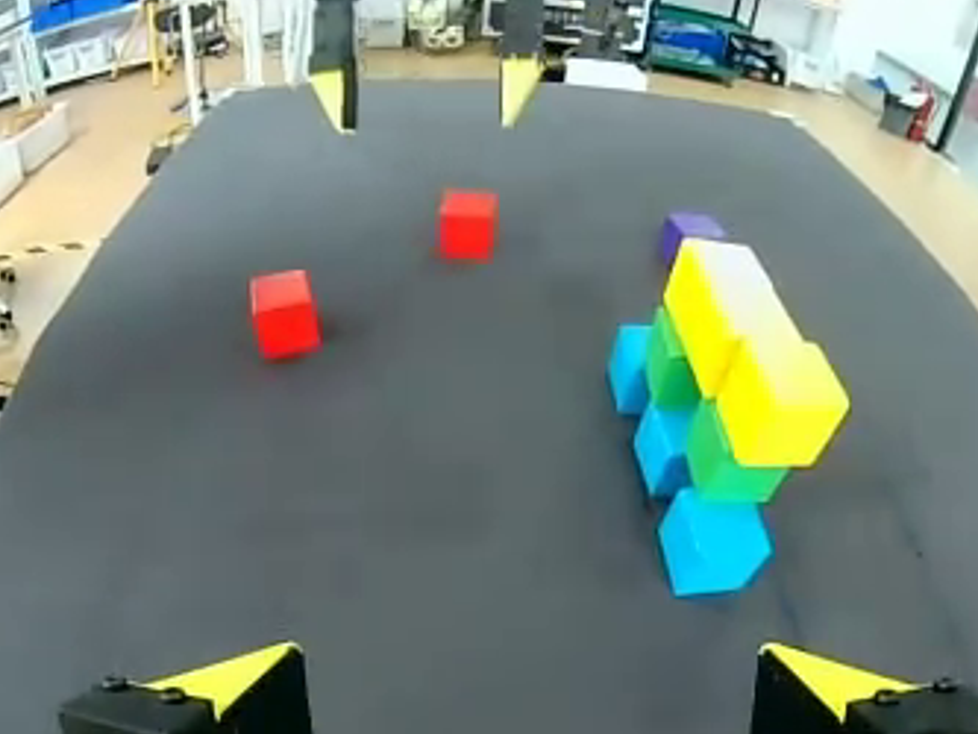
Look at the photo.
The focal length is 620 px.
Operator: Would it be wrong to deny that the purple cube @ (682, 224) is to the left of the red cube @ (283, 295), from the camera's perspective?
Robot: No
Operator: Turning the camera which way, left or right, would succeed in moving the purple cube @ (682, 224) toward the centre of the frame?
Robot: Right
Operator: If a push sent the blue cube @ (715, 544) sliding toward the red cube @ (283, 295), which direction would it head from the camera's viewpoint, right or left?
Robot: Left
Operator: Which wording, closer to or farther from, turns 'the blue cube @ (715, 544) is ___ the lens than the purple cube @ (682, 224)' into an incorrect statement?
Robot: Farther from
Operator: If the robot grabbed at the view's centre and missed the blue cube @ (715, 544), on which side of the blue cube @ (715, 544) did that attempt land, right or left?
Robot: Left
